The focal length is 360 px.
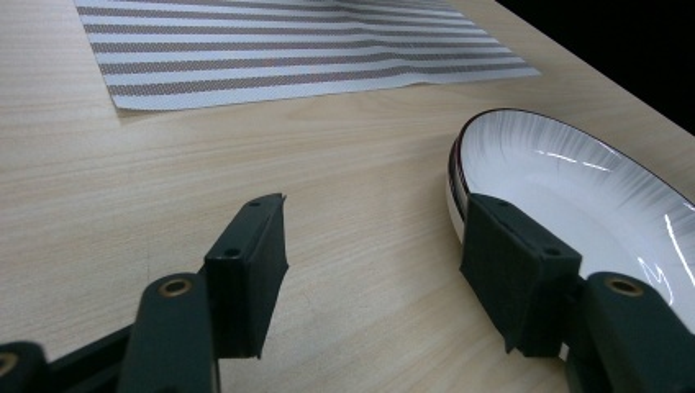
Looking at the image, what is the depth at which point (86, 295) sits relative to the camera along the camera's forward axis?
0.125 meters

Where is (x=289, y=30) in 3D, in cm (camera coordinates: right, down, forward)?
(-4.9, -14.0, 29.7)

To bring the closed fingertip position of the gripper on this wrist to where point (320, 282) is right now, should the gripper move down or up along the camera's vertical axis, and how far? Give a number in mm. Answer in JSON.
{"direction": "down", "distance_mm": 31}

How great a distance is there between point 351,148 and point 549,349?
16.7 cm

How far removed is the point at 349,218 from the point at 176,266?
0.085m

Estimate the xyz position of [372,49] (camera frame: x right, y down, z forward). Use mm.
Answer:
(23, -134, 323)

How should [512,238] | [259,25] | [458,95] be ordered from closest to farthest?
[512,238], [259,25], [458,95]

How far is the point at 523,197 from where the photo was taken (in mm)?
242

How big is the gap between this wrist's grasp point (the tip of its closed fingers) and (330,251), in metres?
0.062

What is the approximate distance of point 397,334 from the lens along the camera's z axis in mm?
153

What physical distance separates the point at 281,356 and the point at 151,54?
198 millimetres

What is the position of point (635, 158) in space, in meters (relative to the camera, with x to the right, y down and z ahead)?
(0.288, -0.039, 0.354)

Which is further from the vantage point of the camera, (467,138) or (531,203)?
(531,203)

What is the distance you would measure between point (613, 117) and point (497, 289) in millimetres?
439

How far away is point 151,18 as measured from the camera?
24.6 cm

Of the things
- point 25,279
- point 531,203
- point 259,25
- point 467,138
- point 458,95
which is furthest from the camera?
point 458,95

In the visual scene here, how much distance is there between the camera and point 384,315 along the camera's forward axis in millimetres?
157

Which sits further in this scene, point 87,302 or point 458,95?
point 458,95

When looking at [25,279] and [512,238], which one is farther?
[25,279]

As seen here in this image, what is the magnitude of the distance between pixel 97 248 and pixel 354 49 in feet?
0.824

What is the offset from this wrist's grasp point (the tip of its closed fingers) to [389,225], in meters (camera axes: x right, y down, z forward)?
(0.013, 0.008, 0.080)

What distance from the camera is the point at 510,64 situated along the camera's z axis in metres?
0.412

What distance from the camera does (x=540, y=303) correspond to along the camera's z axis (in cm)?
7.2

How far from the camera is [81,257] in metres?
0.133

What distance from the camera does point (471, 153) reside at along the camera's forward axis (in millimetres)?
220

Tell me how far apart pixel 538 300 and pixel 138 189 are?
161mm

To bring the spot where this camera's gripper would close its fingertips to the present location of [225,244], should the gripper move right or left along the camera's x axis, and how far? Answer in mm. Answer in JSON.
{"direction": "left", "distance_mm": 35}
